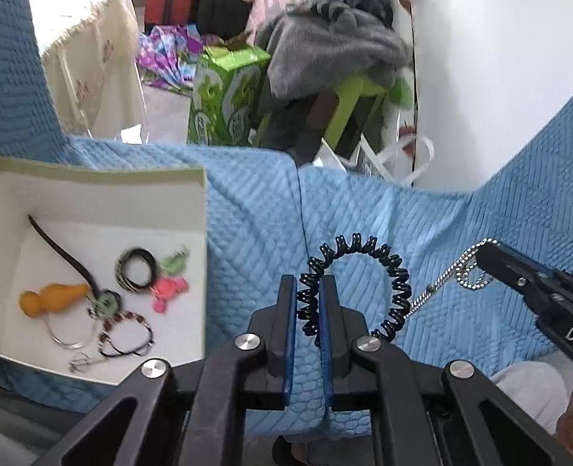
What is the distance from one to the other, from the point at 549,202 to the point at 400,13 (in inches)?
29.59

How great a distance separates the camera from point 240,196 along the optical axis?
1.220 ft

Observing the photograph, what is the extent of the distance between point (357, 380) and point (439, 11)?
98.6 centimetres

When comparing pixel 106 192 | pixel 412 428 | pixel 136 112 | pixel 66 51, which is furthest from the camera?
pixel 136 112

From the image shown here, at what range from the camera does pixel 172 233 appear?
12.64 inches

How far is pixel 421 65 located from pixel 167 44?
40.74 inches

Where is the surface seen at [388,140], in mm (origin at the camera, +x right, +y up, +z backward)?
(283, 257, -786)

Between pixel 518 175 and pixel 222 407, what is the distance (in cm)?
56.7

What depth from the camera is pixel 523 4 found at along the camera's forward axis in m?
0.368

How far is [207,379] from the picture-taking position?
2.67 inches

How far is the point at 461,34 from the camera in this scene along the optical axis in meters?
0.578

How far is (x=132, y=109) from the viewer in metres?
0.717

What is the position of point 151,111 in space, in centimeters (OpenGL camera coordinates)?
(-50.5, 43.3, -97.8)

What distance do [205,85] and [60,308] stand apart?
25.78 inches

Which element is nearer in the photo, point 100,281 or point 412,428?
point 412,428

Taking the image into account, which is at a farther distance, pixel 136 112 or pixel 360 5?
pixel 136 112

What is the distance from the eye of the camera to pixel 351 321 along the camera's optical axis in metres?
0.094

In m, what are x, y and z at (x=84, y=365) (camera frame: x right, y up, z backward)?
(-0.196, -0.132, -0.225)

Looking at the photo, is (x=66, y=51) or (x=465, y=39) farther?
(x=465, y=39)

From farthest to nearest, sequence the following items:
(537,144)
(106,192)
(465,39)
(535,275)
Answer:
(465,39), (537,144), (106,192), (535,275)

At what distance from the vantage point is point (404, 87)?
0.755m

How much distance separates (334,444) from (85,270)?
0.487 metres

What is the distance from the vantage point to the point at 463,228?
1.584ft
